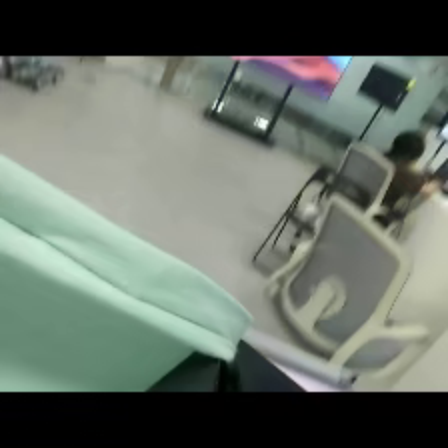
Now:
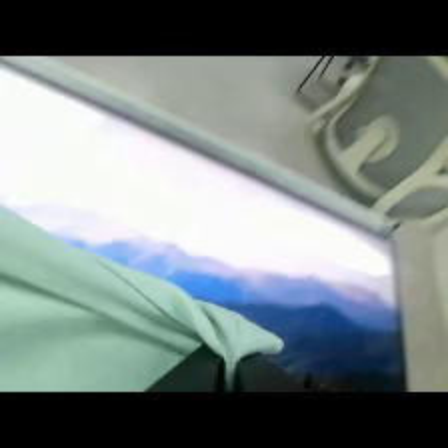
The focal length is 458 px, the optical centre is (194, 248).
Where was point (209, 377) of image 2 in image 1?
on the gripper
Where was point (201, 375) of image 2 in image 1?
on the gripper
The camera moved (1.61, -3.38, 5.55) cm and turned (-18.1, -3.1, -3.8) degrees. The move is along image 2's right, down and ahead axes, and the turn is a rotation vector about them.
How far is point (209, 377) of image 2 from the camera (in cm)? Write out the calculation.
Same point in image 1: it moves with the camera, so can't triangulate
Estimated depth ≈ 12.0 cm
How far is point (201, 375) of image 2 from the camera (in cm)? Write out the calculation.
Same point in image 1: it moves with the camera, so can't triangulate
Estimated depth ≈ 12.0 cm
